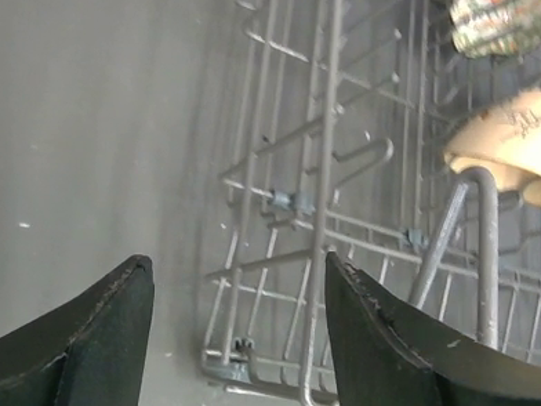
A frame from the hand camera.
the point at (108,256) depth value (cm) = 33.2
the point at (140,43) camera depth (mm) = 372
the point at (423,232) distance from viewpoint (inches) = 17.8
